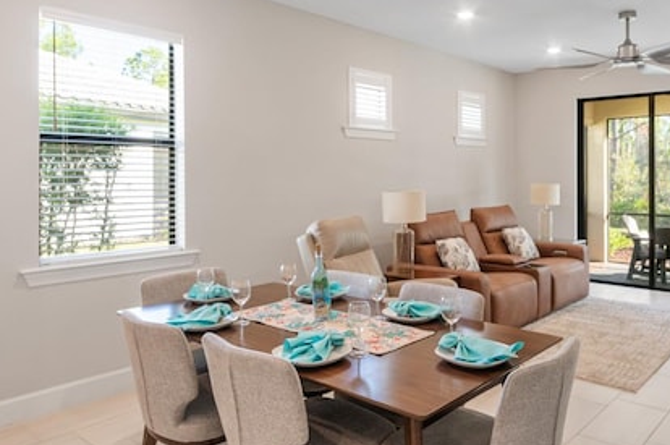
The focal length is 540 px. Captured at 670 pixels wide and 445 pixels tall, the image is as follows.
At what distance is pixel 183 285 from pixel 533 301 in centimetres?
320

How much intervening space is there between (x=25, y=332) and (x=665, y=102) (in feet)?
21.5

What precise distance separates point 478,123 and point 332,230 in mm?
3156

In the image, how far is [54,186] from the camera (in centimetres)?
349

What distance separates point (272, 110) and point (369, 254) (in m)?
1.43

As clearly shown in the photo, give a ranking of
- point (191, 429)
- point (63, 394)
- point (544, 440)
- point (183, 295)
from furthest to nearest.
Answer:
point (63, 394) → point (183, 295) → point (191, 429) → point (544, 440)

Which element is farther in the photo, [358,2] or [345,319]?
[358,2]

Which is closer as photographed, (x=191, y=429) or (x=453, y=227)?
(x=191, y=429)

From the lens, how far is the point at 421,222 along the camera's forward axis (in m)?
4.95

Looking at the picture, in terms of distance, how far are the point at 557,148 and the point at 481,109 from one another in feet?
3.99

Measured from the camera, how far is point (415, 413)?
1.52 metres

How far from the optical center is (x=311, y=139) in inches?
186

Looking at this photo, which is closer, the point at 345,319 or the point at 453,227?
the point at 345,319

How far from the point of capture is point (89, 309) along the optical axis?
3.64m

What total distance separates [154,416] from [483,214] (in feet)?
14.3

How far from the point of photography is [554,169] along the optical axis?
6940 mm

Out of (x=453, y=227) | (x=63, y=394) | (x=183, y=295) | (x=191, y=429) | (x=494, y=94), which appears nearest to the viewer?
(x=191, y=429)

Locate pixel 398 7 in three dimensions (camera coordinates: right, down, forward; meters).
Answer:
(0.53, -1.80, 4.40)

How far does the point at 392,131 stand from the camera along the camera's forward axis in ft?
17.8

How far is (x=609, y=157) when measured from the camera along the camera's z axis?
660cm

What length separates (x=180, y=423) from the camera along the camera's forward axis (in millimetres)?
2203

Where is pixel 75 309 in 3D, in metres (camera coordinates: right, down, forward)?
(-1.56, 0.52, 3.59)

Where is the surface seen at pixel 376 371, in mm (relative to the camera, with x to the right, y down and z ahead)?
(143, 489, 1848)
